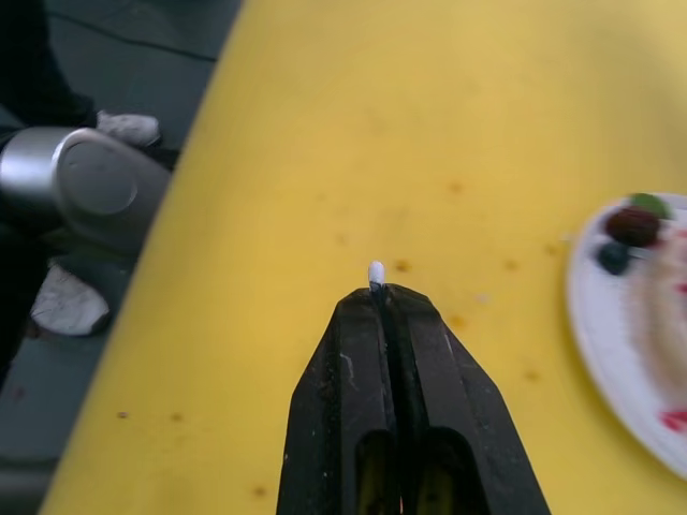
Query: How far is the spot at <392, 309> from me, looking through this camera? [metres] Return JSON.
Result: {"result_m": 0.081}
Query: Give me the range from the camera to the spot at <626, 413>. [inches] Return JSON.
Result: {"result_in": 5.8}
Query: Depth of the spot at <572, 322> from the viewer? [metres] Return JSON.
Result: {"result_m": 0.161}
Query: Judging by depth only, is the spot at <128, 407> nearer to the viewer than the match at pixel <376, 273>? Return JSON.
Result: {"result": false}
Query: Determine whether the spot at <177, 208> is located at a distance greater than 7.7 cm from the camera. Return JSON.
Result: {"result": true}
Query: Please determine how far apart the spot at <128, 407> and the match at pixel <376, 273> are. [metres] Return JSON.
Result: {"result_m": 0.092}
